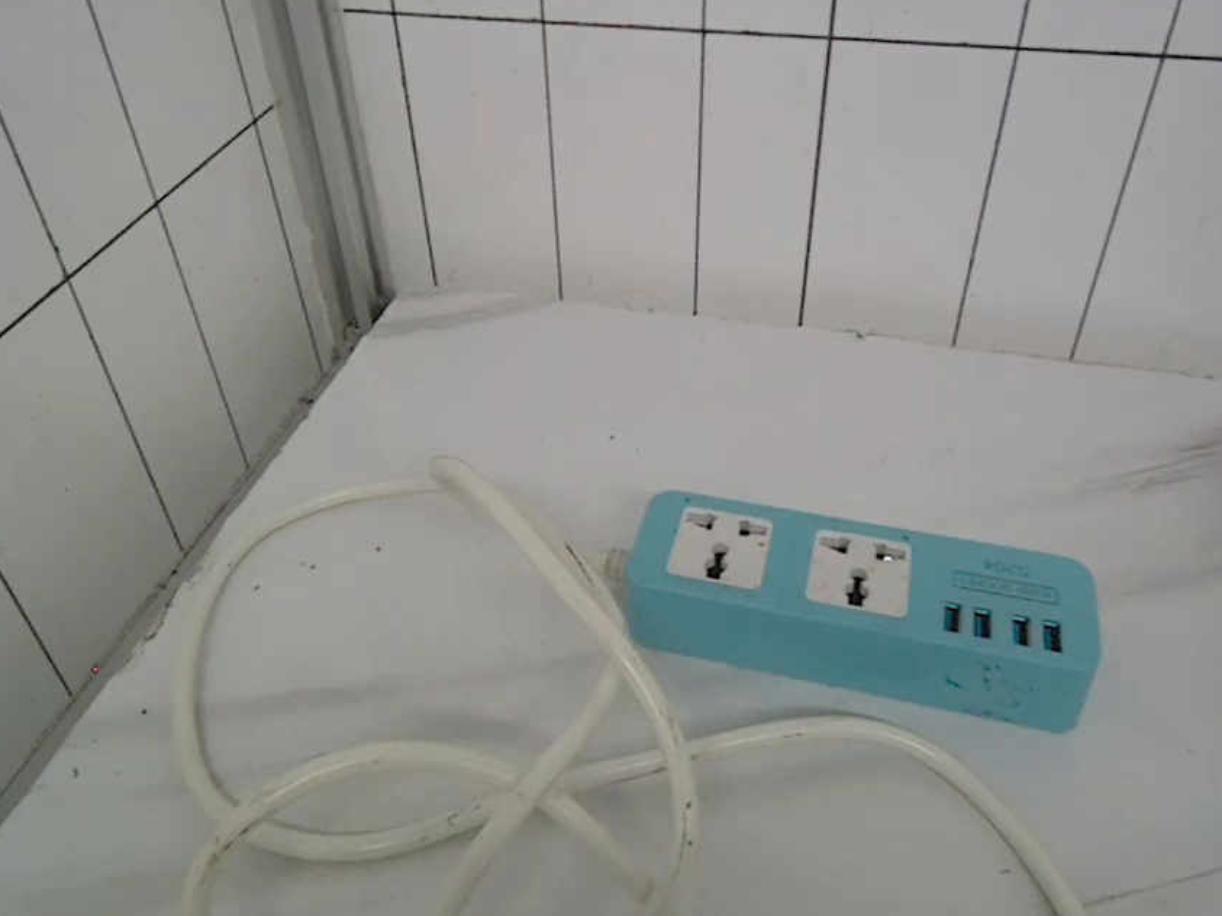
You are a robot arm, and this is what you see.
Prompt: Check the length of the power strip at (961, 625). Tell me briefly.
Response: The overall length of the power strip at (961, 625) works out to 152 mm.

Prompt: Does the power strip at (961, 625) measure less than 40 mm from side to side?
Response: Nope.

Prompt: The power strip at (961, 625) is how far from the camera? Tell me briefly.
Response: Measured from the camera, the power strip at (961, 625) is 319 mm away.

